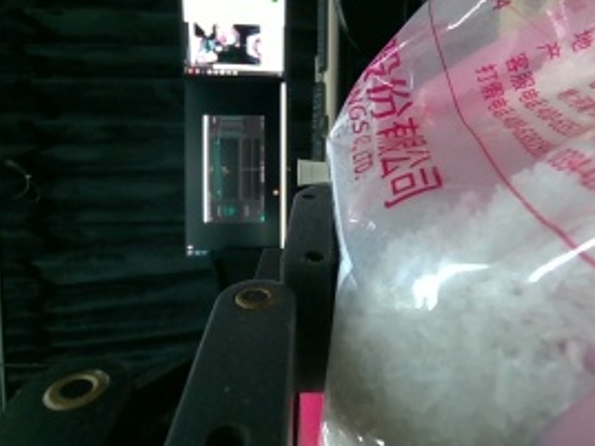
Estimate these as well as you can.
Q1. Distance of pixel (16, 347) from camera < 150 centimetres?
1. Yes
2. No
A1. 2. No

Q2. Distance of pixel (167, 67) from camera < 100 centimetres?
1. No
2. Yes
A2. 1. No

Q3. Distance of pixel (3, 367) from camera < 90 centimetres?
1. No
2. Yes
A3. 1. No

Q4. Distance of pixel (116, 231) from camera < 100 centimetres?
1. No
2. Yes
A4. 1. No

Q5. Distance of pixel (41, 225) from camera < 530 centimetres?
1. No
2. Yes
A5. 2. Yes

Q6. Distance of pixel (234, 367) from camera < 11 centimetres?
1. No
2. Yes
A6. 2. Yes

